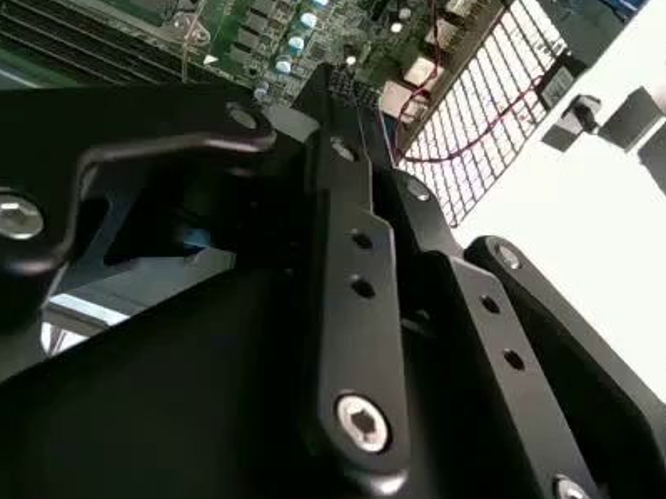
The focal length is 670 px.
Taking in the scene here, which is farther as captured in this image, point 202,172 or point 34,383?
point 202,172

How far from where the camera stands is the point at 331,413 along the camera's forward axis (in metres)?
0.068

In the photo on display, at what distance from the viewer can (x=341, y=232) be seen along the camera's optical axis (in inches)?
3.77

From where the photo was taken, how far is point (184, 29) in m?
0.334

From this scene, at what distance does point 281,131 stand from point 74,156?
49mm

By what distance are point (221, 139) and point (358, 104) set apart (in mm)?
56

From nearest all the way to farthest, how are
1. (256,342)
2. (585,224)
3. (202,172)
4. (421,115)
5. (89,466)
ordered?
(89,466) → (256,342) → (202,172) → (421,115) → (585,224)

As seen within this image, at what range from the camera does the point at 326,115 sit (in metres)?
0.141

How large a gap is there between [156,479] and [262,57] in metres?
0.310

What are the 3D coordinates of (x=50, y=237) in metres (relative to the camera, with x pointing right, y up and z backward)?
(-0.032, 0.001, -0.073)

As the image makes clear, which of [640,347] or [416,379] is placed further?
[640,347]

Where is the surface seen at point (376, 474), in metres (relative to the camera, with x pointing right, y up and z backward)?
(0.004, -0.022, -0.065)

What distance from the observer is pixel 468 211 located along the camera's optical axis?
227 millimetres

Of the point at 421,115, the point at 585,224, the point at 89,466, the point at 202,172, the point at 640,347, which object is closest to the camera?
the point at 89,466

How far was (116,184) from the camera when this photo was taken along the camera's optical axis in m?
0.093

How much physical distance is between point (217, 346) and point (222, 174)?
0.038m

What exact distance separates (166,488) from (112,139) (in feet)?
0.165

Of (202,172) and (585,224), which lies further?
(585,224)

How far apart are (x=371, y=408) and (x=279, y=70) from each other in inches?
11.88

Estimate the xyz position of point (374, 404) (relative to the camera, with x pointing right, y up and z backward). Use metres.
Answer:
(0.004, -0.017, -0.072)

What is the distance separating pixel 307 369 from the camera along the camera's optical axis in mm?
72

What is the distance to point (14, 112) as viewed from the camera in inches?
3.38

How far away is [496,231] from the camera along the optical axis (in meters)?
0.230
